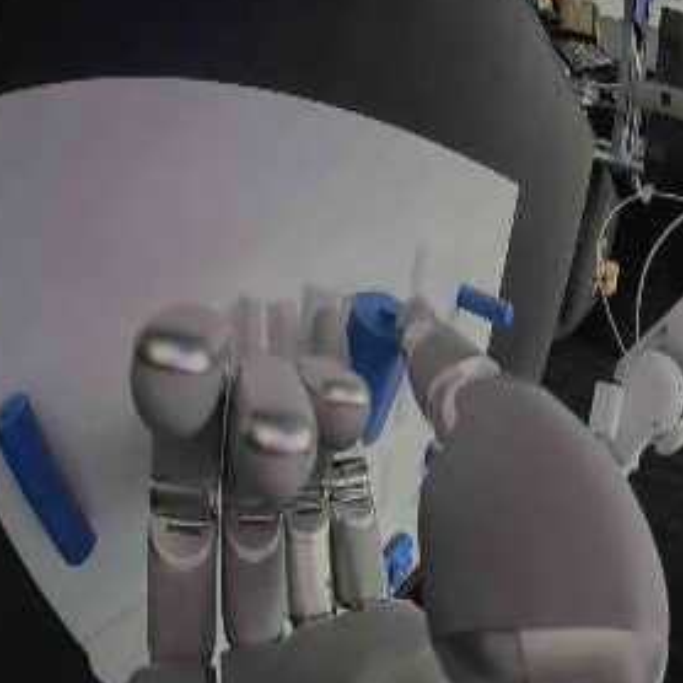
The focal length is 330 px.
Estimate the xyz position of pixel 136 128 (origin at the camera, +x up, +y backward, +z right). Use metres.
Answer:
(0.054, -0.086, -0.063)

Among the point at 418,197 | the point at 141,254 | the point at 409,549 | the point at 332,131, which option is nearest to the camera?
the point at 141,254

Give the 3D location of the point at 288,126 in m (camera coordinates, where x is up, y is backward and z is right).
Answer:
(0.067, -0.121, -0.021)

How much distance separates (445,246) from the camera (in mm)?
214

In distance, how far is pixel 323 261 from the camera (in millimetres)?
150

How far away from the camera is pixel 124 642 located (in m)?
0.12

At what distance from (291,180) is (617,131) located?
1.23 m

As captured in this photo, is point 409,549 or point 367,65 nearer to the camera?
point 367,65

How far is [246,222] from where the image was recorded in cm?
12.1

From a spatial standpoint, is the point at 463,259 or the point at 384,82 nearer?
the point at 384,82

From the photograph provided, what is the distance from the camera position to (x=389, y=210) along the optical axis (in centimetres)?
17.0

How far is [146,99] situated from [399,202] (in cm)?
12.6

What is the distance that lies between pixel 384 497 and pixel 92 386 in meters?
0.22

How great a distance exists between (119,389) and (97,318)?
0.02m

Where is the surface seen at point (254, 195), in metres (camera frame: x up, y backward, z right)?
(0.044, -0.120, -0.033)

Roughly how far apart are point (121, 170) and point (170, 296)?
0.123ft

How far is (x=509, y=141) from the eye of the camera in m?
0.25

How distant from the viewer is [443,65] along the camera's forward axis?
17.2 centimetres

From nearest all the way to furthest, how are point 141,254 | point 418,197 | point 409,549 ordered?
1. point 141,254
2. point 418,197
3. point 409,549

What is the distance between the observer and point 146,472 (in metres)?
0.12

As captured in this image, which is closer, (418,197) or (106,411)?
(106,411)

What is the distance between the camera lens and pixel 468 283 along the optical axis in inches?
9.77

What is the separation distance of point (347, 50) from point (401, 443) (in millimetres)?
209
